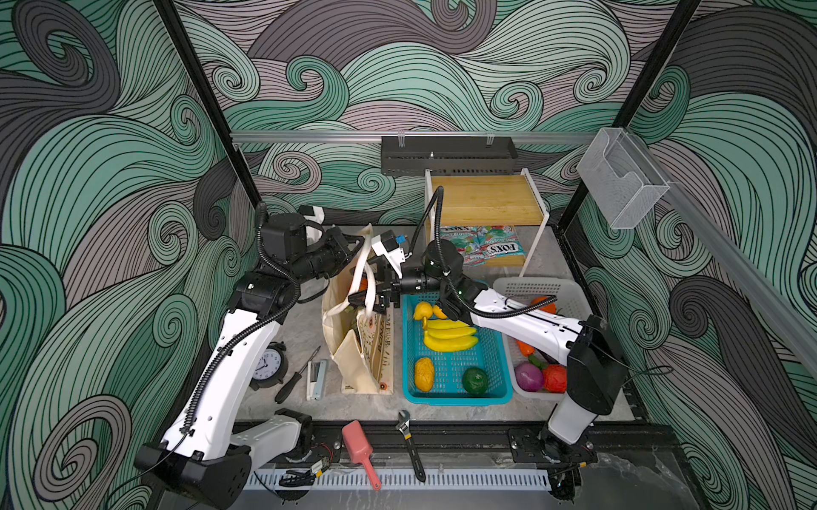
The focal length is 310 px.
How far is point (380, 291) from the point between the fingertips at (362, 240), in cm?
14.8
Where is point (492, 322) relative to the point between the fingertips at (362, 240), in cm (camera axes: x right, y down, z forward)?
24.9, 15.2, -12.0
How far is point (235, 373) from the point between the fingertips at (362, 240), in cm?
35.2
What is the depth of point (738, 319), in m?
0.631
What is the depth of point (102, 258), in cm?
58.3
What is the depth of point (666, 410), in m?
0.796
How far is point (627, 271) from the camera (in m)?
0.934
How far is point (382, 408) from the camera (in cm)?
80.9
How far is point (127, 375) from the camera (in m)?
0.641
